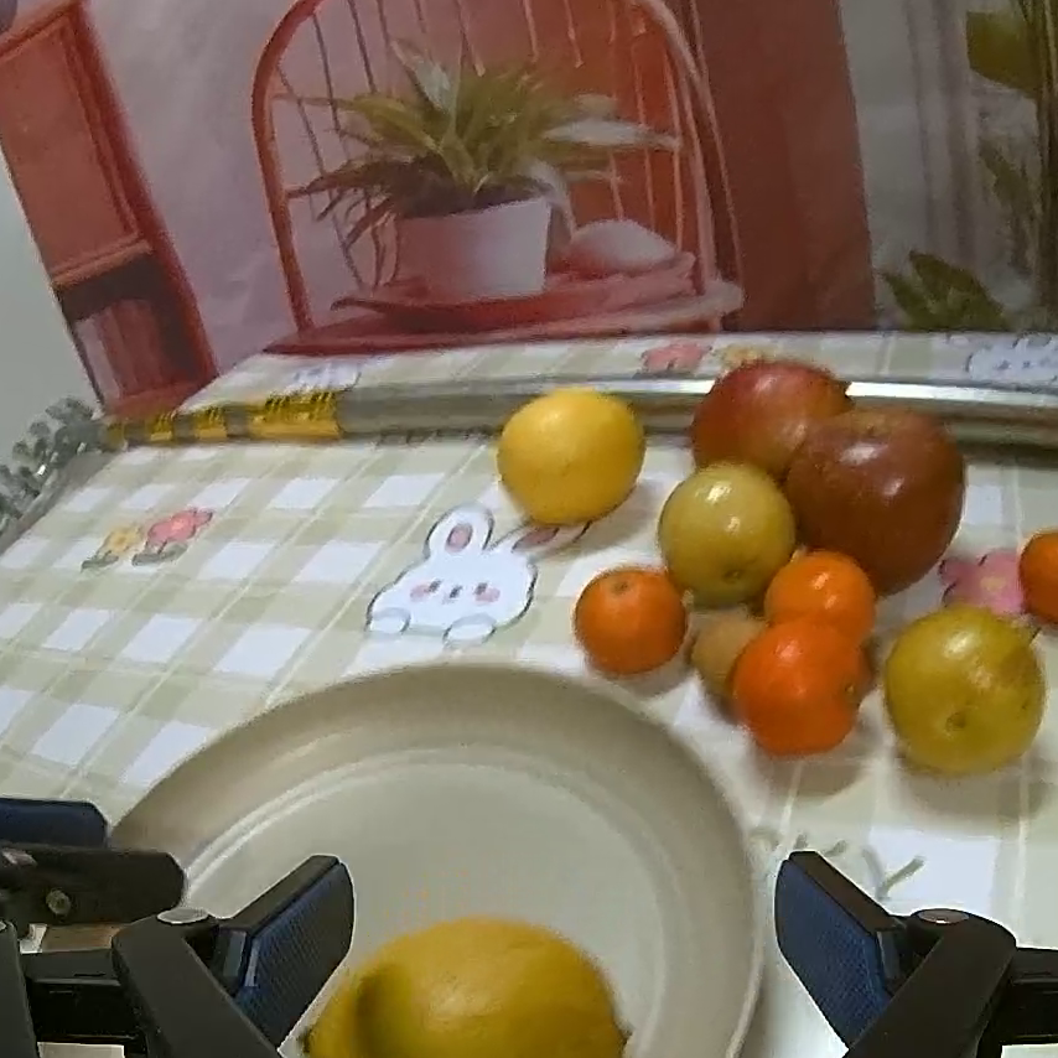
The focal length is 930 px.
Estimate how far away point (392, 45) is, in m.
0.64
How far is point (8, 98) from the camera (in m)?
0.71
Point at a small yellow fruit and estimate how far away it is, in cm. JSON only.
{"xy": [961, 678], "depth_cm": 22.2}
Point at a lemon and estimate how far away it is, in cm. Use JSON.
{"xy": [569, 449], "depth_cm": 36.3}
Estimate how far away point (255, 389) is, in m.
0.66
